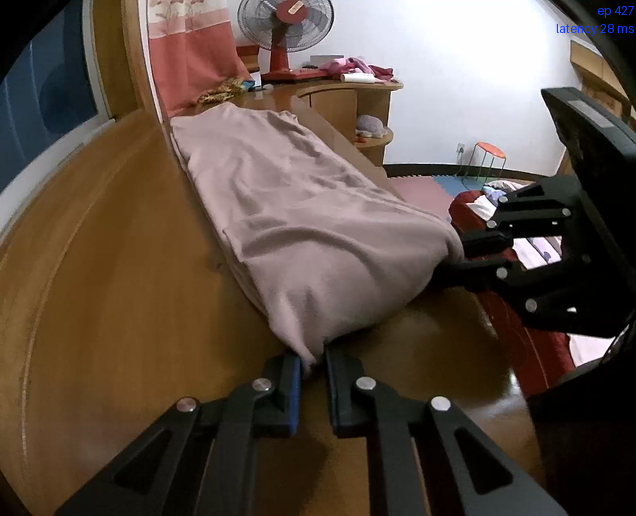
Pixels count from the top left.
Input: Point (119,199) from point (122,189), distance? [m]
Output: 0.036 meters.
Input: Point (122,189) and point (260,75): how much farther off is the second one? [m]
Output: 0.475 meters.
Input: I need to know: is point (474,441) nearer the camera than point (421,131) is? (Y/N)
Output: Y.
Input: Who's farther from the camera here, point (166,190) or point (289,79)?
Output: Point (289,79).
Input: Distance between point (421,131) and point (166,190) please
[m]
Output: 1.697 meters.
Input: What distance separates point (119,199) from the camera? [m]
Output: 0.259 meters.
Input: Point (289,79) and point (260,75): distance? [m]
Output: 0.124 meters.
